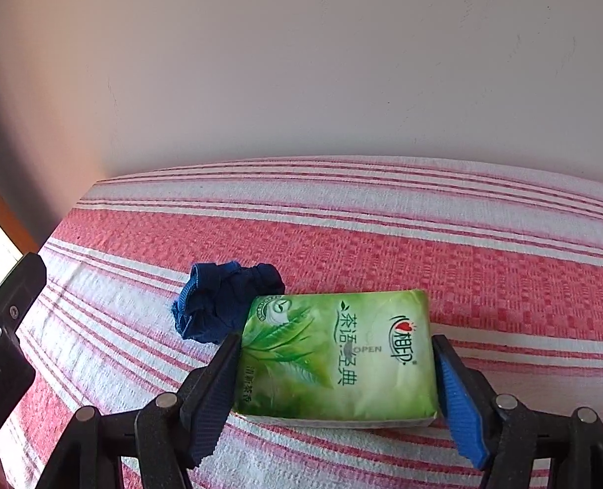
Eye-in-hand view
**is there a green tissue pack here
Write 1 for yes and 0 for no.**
1

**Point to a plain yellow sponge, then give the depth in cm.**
Not found.

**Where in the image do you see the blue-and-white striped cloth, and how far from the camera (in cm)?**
No blue-and-white striped cloth in view.

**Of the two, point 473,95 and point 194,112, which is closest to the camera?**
point 473,95

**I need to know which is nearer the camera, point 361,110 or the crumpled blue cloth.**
crumpled blue cloth

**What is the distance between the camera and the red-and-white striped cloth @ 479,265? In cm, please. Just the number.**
15.7

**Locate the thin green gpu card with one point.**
No thin green gpu card visible.

